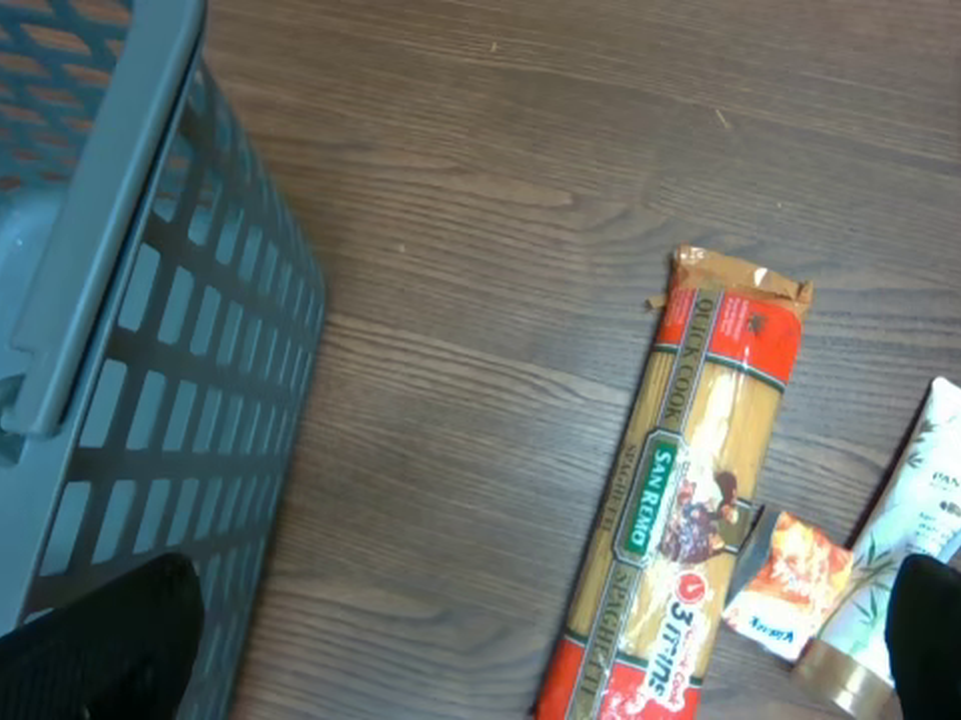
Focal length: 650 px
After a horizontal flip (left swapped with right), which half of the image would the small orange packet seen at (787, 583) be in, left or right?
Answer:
left
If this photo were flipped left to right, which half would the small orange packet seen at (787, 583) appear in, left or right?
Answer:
left
